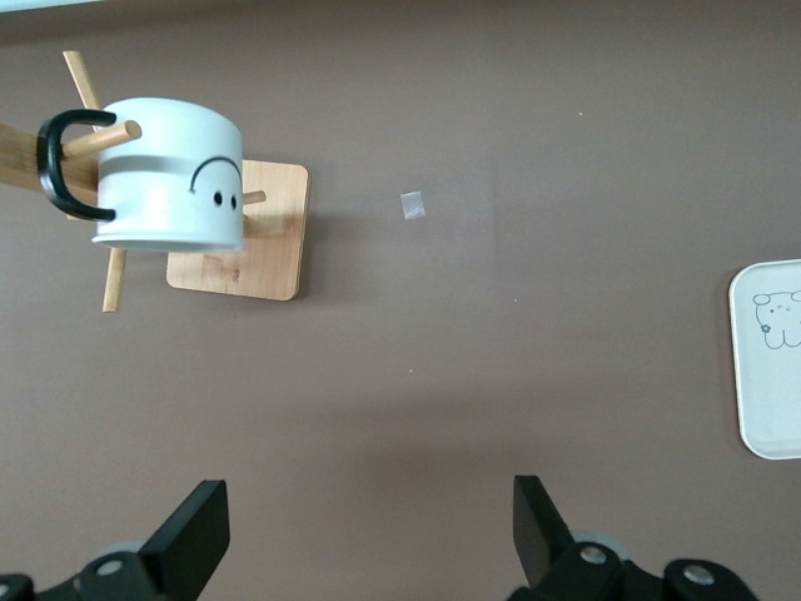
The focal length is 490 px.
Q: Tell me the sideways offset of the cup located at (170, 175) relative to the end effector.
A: Left 13.0cm.
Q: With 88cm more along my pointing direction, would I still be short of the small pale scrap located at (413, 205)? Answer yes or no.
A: No.
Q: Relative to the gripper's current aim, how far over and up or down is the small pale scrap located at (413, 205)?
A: Right 2.0cm, up 14.3cm.
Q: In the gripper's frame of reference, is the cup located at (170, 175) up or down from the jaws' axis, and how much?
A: Up 12.9cm.
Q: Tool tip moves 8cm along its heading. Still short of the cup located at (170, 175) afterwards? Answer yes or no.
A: Yes.
